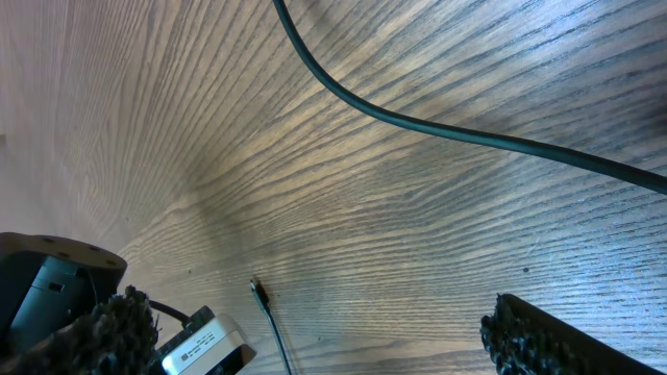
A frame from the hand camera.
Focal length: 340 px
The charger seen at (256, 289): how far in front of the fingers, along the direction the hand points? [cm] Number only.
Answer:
16.7
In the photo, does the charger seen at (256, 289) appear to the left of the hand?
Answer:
yes
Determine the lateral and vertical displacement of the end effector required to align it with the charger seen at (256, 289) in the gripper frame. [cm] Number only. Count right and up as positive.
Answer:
[-6.8, -14.1]
